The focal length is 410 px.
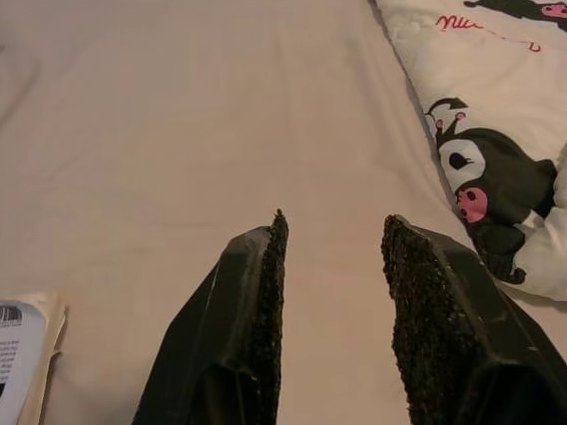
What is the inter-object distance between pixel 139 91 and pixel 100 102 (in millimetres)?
49

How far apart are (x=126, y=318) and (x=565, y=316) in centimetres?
39.5

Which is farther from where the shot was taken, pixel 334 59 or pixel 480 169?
pixel 334 59

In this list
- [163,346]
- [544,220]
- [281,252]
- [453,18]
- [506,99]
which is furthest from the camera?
[453,18]

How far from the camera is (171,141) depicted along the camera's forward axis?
0.46m

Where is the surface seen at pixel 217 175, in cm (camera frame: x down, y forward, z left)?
(-4.1, 43.9, 7.0)

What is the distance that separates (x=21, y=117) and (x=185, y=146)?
0.639 feet

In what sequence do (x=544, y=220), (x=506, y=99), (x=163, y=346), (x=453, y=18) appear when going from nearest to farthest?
(x=163, y=346)
(x=544, y=220)
(x=506, y=99)
(x=453, y=18)

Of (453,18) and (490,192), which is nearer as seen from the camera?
(490,192)

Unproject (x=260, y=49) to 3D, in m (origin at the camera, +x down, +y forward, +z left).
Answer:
(-0.242, 0.588, 0.033)

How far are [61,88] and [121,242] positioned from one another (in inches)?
9.92

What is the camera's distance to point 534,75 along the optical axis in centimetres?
49.6

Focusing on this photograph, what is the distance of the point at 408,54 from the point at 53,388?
22.36 inches

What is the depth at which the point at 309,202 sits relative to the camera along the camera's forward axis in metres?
0.43

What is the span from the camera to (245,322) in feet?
0.21

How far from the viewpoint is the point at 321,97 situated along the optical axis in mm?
532

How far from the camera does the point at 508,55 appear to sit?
51.8cm

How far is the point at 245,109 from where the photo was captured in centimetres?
50.6

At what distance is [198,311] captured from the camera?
0.227ft

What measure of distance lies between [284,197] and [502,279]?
22.8 cm

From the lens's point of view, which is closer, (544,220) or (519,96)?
(544,220)

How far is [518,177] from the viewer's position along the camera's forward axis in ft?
1.32

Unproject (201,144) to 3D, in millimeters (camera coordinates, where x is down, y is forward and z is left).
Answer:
(-79, 464, 93)
